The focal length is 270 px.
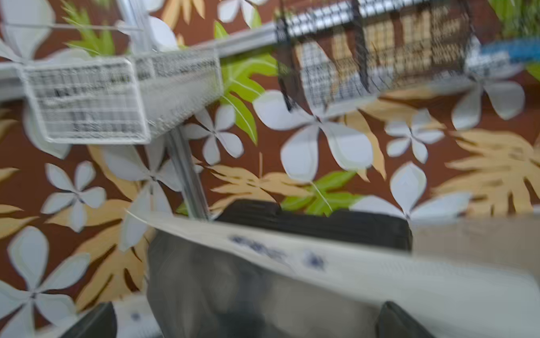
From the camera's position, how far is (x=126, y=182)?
465mm

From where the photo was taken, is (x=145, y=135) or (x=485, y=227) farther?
(x=485, y=227)

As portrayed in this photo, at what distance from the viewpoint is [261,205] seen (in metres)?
0.580

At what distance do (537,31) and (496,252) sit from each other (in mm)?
319

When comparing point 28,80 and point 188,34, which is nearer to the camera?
point 28,80

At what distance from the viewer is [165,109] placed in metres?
0.322

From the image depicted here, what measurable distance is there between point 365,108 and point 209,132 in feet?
1.083

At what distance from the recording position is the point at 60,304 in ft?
1.096

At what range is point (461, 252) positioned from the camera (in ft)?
1.552

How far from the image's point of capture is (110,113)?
281 millimetres

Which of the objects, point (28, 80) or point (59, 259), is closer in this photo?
point (28, 80)

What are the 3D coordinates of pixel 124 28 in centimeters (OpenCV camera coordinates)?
(-27.5, -24.9, 48.4)

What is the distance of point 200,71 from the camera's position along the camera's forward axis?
423 mm

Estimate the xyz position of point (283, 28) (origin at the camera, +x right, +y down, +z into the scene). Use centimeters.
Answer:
(2.2, -22.6, 46.3)

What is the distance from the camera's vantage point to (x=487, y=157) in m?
0.526

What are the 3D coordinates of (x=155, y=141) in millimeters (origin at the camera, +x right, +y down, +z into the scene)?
(-247, -55, 558)

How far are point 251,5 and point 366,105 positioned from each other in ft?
0.899

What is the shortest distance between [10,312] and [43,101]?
0.224 metres

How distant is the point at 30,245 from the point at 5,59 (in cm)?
20.8

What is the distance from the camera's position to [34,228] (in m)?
0.311

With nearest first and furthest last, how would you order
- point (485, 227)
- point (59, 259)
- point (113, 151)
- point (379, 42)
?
1. point (59, 259)
2. point (113, 151)
3. point (379, 42)
4. point (485, 227)

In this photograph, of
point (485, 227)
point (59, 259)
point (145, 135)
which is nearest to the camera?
point (145, 135)

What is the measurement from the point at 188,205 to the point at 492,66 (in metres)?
0.599
